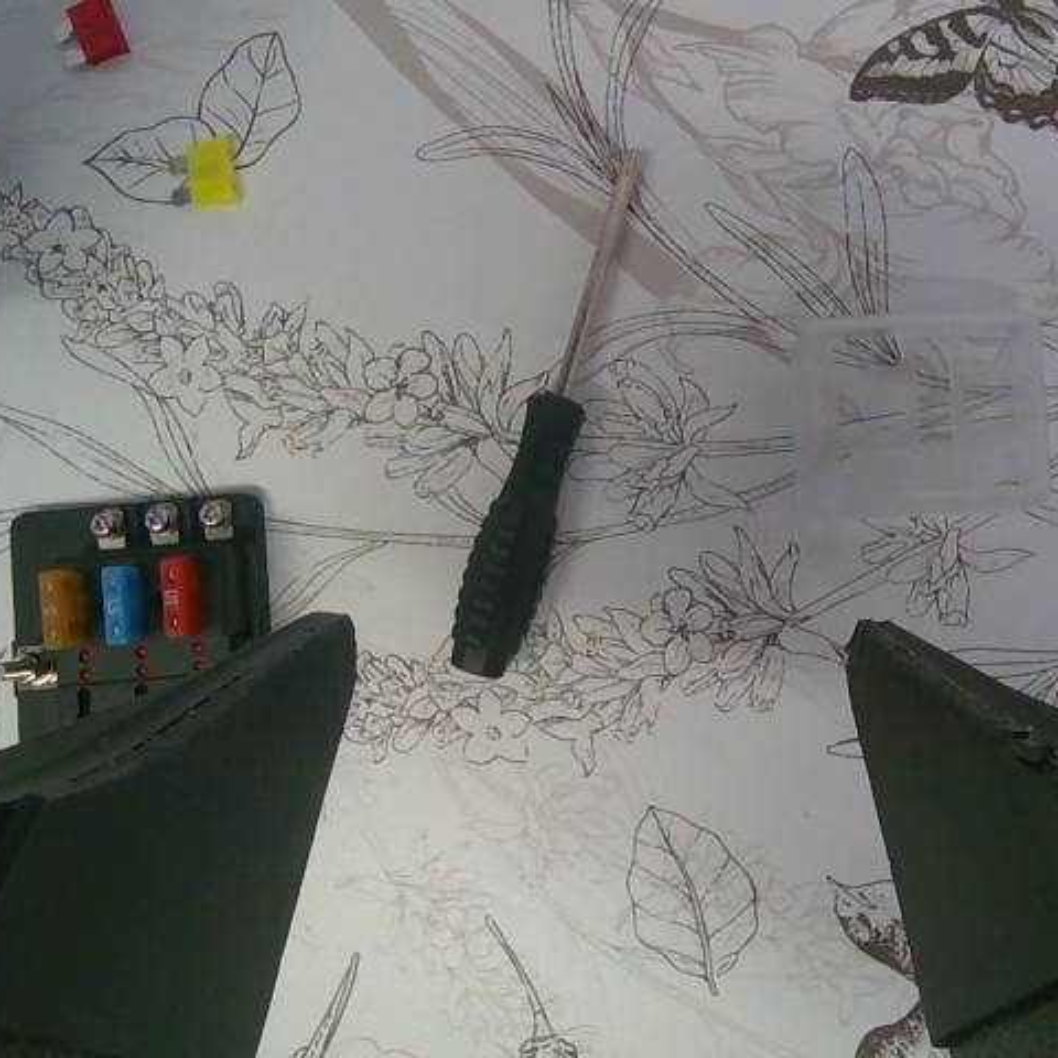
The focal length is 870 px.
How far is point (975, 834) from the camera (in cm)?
10.2
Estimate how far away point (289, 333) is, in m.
0.241
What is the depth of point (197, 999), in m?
0.092
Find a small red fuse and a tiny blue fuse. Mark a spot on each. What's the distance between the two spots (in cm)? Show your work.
Small red fuse: at (93, 38), depth ≈ 24.6 cm
Tiny blue fuse: at (124, 605), depth ≈ 20.8 cm
Offset in the image plane ≈ 16.3 cm
Depth offset = 24.6 - 20.8 = 3.8 cm
Distance = sqrt(offset in the image plane^2 + depth offset^2) = sqrt(16.3^2 + 3.8^2) = 16.7 cm
